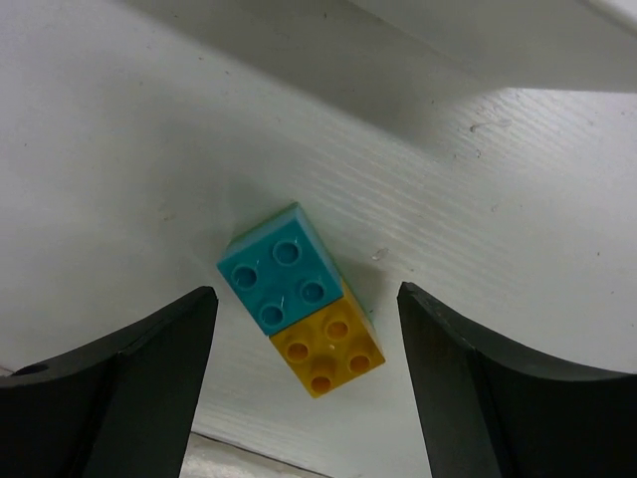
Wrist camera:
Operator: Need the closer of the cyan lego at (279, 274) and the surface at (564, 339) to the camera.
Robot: the cyan lego at (279, 274)
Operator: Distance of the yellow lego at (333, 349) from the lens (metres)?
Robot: 0.141 metres
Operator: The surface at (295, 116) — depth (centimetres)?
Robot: 14.3 centimetres
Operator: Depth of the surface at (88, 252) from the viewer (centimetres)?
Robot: 15.5 centimetres
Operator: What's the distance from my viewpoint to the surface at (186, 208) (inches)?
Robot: 6.0 inches
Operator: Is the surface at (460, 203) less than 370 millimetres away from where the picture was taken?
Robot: yes
